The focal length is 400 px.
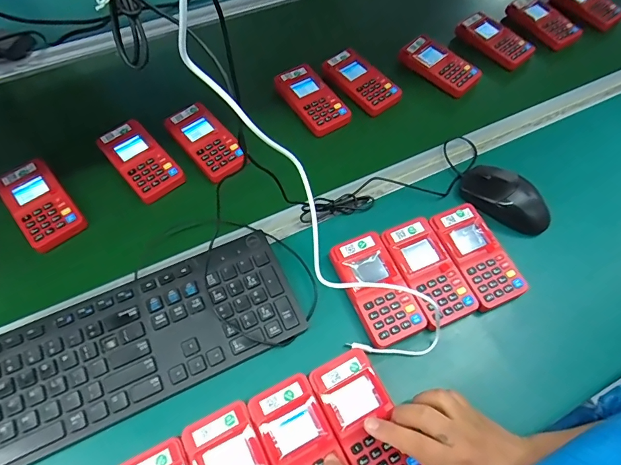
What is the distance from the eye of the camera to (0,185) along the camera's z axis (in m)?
0.483

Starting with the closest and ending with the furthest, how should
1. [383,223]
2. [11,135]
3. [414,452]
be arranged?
[414,452] → [383,223] → [11,135]

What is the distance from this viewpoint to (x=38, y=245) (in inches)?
18.03

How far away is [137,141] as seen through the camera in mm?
526

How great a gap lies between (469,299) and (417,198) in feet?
0.449

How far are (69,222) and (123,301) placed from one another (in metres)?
0.136

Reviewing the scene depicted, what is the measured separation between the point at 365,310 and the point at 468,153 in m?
0.269

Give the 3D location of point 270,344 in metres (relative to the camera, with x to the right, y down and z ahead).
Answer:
(-0.040, 0.113, 0.404)

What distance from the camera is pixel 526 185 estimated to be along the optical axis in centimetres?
47.6

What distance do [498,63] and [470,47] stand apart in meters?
0.060

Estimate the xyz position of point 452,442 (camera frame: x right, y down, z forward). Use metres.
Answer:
(0.116, 0.173, 0.328)

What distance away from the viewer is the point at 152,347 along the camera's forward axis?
39.5 centimetres

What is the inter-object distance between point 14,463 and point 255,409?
0.213m

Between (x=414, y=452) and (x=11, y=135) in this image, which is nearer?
(x=414, y=452)

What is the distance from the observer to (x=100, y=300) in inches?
16.13

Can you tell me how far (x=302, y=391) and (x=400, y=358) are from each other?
0.350ft

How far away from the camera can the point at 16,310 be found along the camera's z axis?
18.48 inches

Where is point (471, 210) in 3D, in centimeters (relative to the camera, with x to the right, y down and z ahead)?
(18.8, -2.6, 46.6)

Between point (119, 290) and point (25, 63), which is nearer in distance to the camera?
point (119, 290)

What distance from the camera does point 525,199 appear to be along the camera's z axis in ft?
1.524

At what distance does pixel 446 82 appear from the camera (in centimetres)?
59.6

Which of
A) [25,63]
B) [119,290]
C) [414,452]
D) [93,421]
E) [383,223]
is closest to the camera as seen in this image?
[414,452]

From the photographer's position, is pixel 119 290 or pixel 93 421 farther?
pixel 119 290
